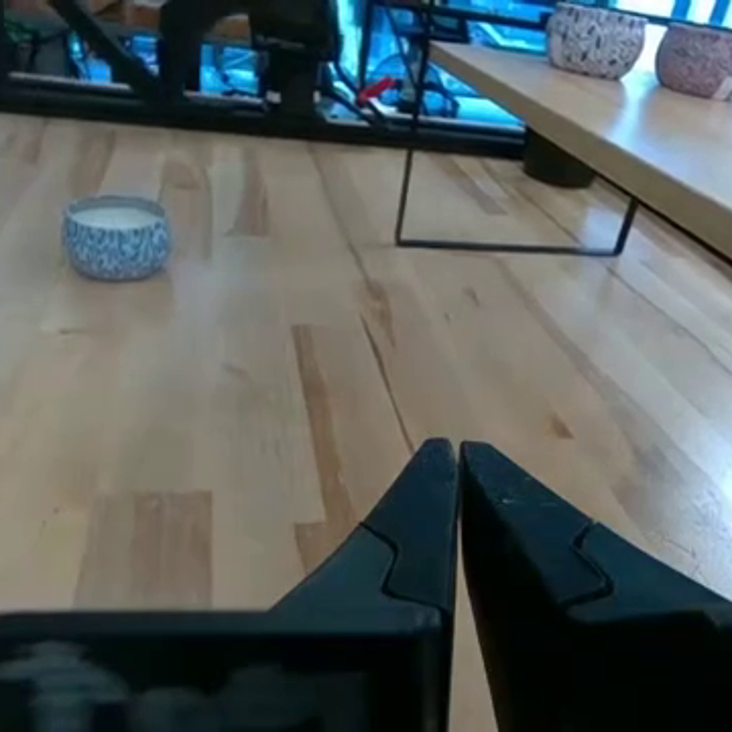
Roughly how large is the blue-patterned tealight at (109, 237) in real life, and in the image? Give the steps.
Real span ≈ 5.8 cm
Edges: (64, 237), (169, 237)
Span in the image = 169 - 64 = 105 px
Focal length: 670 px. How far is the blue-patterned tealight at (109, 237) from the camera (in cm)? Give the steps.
Depth = focal length * real span / span in the image = 670 * 5.8 / 105 = 37.0 cm
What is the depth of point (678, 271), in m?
0.56
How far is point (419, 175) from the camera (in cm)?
67.6
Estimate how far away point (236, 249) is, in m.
0.46
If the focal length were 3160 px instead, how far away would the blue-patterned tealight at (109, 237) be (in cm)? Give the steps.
Depth = focal length * real span / span in the image = 3160 * 5.8 / 105 = 174.6 cm
